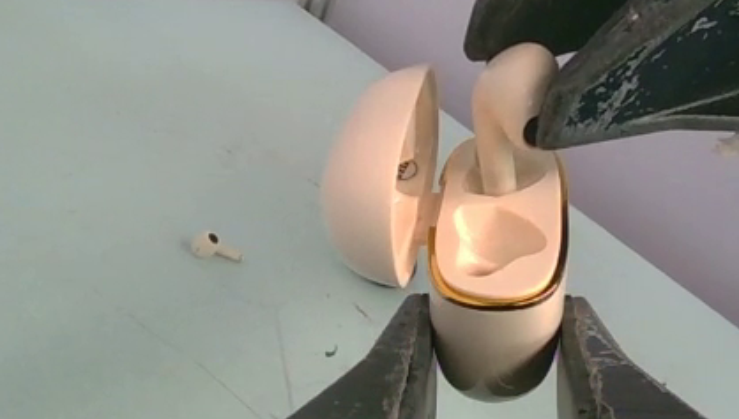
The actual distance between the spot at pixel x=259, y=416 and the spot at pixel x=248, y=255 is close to thirteen centimetres.
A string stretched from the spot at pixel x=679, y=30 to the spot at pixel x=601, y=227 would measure sixty-nine centimetres.
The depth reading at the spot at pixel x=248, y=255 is fifty-one centimetres.
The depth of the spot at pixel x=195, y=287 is forty-eight centimetres.
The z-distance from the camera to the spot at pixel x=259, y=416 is forty-one centimetres.
